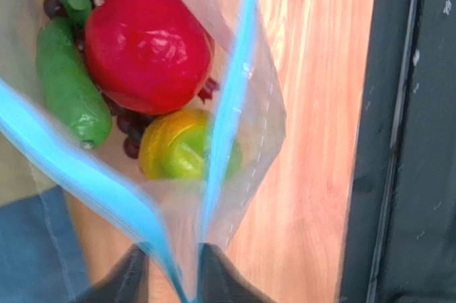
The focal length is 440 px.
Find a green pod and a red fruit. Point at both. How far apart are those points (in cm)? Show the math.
Green pod: at (74, 102), depth: about 23.9 cm
Red fruit: at (149, 43), depth: about 23.3 cm
Gap in the image plane: about 5.1 cm
Depth gap = 23.9 - 23.3 = 0.6 cm
Total distance = sqrt(gap in the image plane^2 + depth gap^2) = sqrt(5.1^2 + 0.6^2) = 5.1 cm
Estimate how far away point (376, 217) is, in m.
0.393
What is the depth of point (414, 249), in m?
0.388
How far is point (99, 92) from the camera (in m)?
0.255
